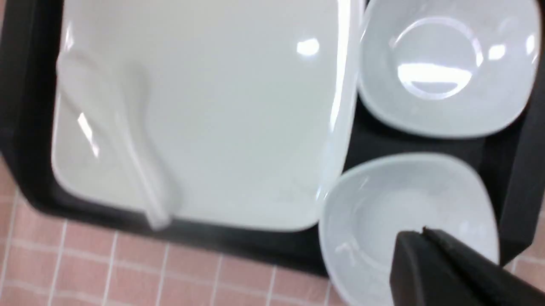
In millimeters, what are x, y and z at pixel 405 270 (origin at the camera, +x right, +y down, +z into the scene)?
(29, 26, 91)

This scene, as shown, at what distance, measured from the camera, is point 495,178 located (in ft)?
0.991

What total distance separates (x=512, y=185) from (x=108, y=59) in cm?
33.4

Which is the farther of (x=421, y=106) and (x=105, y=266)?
(x=105, y=266)

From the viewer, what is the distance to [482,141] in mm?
308

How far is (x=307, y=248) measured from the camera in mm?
324

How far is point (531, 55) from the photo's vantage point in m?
0.285

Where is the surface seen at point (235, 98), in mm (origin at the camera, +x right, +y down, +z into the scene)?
(-38, -51, 323)

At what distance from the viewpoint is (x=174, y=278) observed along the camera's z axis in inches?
13.38

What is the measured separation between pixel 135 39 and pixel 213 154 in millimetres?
117

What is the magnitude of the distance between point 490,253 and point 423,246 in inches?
9.01

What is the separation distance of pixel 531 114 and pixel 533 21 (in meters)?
0.069

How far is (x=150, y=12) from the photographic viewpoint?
0.324 meters

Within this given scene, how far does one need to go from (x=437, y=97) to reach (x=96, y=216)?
0.989 ft

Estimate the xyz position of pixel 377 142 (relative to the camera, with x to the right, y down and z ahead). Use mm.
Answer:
(79, -15, 316)

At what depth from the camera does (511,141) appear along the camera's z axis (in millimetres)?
294

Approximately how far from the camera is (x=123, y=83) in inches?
12.87

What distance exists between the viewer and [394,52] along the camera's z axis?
0.310 metres

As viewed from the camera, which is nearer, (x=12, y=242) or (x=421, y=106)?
(x=421, y=106)

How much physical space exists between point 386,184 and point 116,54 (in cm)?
24.9
